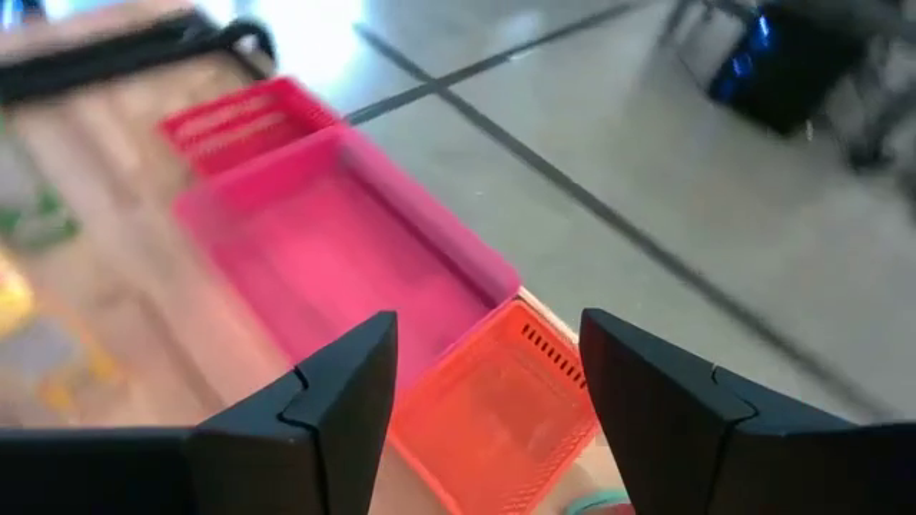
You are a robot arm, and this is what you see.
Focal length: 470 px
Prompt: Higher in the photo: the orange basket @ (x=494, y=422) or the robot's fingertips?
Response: In the photo, the robot's fingertips appear higher than the orange basket @ (x=494, y=422).

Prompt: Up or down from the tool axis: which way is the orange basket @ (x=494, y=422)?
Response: Go down.

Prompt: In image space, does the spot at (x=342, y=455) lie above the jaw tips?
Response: No.

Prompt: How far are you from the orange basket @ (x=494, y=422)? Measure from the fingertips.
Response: Something like 30 centimeters.

